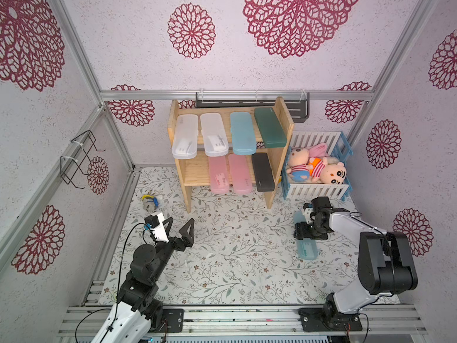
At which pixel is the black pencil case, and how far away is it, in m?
(264, 175), 0.896 m
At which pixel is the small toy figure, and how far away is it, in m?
(150, 203), 1.018 m
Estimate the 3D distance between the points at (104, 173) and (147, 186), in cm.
21.1
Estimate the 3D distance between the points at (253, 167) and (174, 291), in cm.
57.7
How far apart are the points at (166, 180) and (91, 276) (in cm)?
53.8
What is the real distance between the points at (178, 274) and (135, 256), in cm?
35.4
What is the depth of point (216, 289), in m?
0.827
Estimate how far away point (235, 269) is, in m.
0.872
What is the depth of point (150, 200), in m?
1.030
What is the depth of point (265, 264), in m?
0.887
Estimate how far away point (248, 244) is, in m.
0.938
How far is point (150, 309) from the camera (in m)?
0.649
